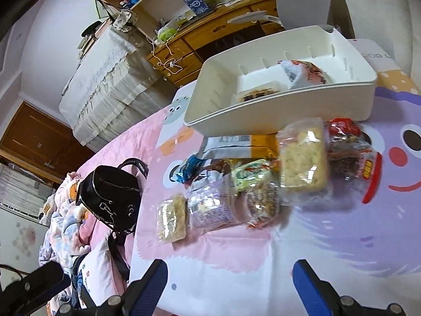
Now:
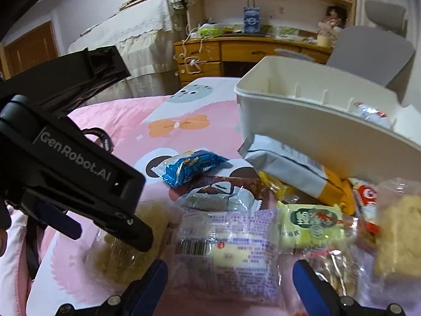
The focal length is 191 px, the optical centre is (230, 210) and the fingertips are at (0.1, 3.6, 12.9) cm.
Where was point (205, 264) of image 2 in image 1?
[199, 213]
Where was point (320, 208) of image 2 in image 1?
[250, 164]
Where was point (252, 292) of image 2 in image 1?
[222, 219]
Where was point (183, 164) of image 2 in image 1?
[183, 170]
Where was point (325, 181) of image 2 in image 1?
[250, 147]
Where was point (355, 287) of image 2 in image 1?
[272, 203]
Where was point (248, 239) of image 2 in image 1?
[212, 196]
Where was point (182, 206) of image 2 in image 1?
[189, 191]
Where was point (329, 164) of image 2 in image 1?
[259, 130]
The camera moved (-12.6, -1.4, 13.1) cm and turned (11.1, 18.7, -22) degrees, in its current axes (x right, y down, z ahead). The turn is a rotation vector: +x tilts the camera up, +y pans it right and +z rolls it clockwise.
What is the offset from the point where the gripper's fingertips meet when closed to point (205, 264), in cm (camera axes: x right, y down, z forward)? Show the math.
Match in image 1: (199, 213)
Lens distortion: small
With the camera's turn undone = (199, 213) rotated by (-11.1, -18.7, 22) degrees = (123, 226)
Disparity in x = 123 − 205 = -82 px
Pixels from centre = 123 − 230 = -107 px
Depth = (focal length × move right − pixels from centre × move ahead) ÷ disparity = (191 × (-12.6) − (-107) × 13.1) ÷ (-82) = (-2406.6 − (-1401.7)) ÷ (-82) = -1004.9 ÷ (-82) = 12.3 cm
Right of the camera = (x − centre x) × depth ÷ focal length = (205 − 230) × 12.3 ÷ 191 = -1.6 cm
Down from the camera = (y − centre y) × depth ÷ focal length = (264 − 210) × 12.3 ÷ 191 = 3.5 cm
Offset = (right, down, depth) − fingertips = (-1.6, 3.5, 12.3) − (0.1, 3.6, 12.9) = (-1.7, -0.1, -0.6) cm
Between the fingers? yes
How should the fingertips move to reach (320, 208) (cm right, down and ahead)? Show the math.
Match in image 1: (250, 164)
Lens distortion: small
With the camera's turn undone = (250, 164) rotated by (-11.1, -18.7, 22) degrees = (197, 200)
Disparity in x = 197 − 320 = -123 px
Pixels from centre = 197 − 230 = -33 px
Depth = (focal length × move right − pixels from centre × move ahead) ÷ disparity = (191 × (-12.6) − (-33) × 13.1) ÷ (-123) = (-2406.6 − (-432.3)) ÷ (-123) = -1974.3 ÷ (-123) = 16.1 cm
Right of the camera ≈ 8.3 cm
Down from the camera ≈ -0.2 cm
Offset = (right, down, depth) − fingertips = (8.3, -0.2, 16.1) − (0.1, 3.6, 12.9) = (8.2, -3.8, 3.2) cm
Between the fingers? no
